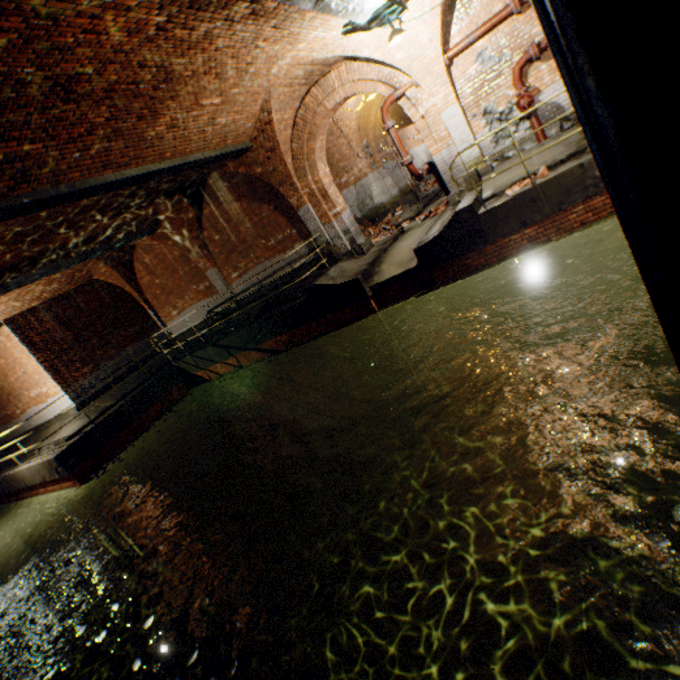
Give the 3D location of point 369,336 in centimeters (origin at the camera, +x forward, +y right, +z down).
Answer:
(1184, 83, -10)

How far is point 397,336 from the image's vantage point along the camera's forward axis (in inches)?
460

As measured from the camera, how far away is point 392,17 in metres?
8.39

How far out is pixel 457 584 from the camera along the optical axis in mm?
8058

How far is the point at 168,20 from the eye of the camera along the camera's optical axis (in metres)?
4.98

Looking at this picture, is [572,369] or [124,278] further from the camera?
[124,278]

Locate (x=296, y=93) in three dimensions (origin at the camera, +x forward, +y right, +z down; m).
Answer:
(10.80, -1.14, -6.49)

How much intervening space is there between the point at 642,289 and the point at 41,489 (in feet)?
60.7

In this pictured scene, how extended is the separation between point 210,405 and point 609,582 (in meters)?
13.8

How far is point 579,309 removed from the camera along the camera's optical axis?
9.23 meters

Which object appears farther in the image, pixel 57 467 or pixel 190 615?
pixel 57 467

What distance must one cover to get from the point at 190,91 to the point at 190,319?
38.5ft

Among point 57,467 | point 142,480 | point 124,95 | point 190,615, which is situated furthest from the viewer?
point 142,480

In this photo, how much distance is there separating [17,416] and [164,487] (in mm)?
8667

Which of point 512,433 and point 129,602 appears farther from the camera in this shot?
point 129,602

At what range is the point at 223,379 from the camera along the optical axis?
1545cm

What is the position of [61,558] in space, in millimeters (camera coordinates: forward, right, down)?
(17198, -11402, 8931)

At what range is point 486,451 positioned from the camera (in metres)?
10.2

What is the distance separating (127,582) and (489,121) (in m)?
17.1

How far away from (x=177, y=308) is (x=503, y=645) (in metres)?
15.9

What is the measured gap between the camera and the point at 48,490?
14084mm

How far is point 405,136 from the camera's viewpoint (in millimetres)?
21933

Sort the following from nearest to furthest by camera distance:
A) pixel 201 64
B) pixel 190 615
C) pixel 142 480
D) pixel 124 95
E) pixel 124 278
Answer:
pixel 124 95, pixel 201 64, pixel 190 615, pixel 142 480, pixel 124 278
